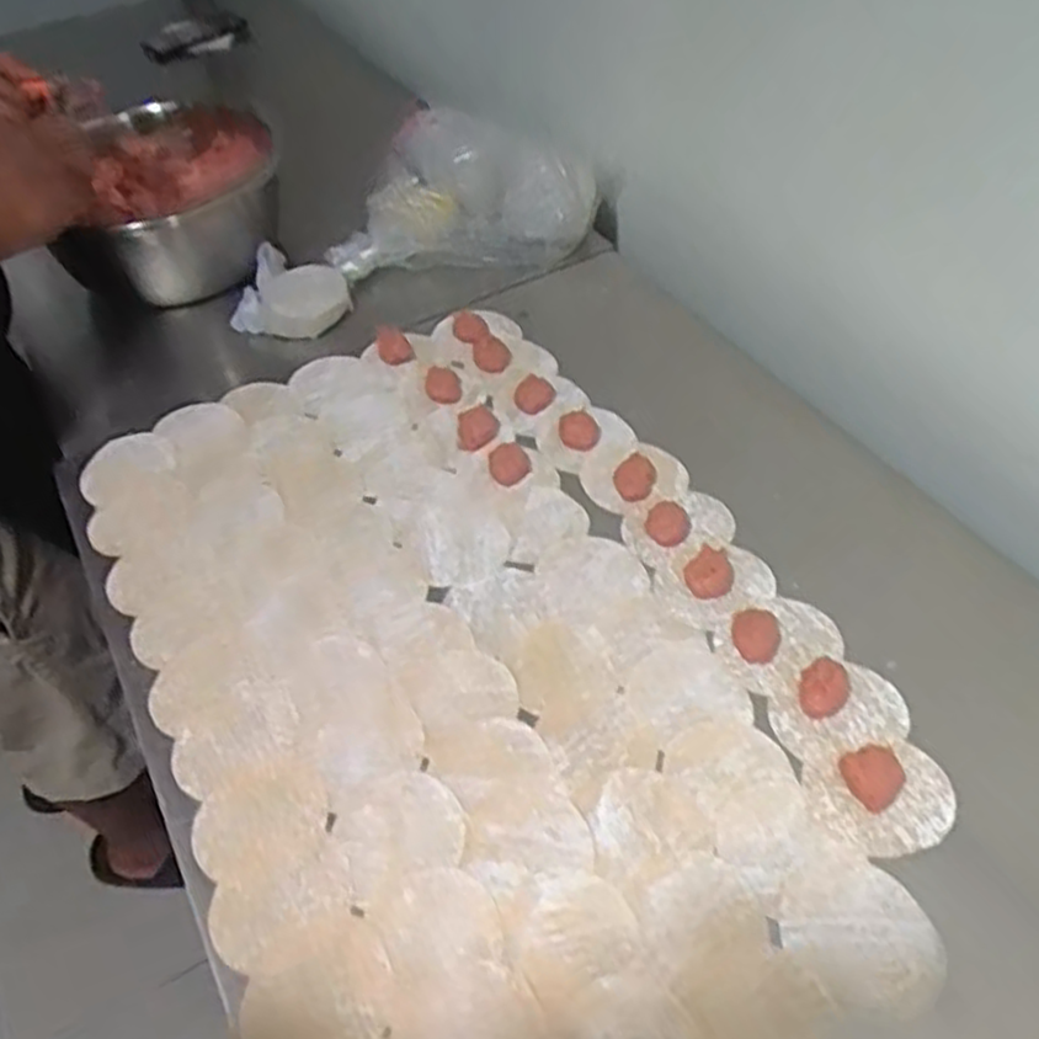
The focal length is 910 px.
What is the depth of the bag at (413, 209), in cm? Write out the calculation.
Opposite edges: (233, 313), (600, 202)
Actual size: about 40.6 cm
Size in pixels = sqrt((600 - 233)^2 + (313 - 202)^2) = 383 px
Distance = focal length * actual size / size in pixels = 910 * 40.6 / 383 = 96.5 cm
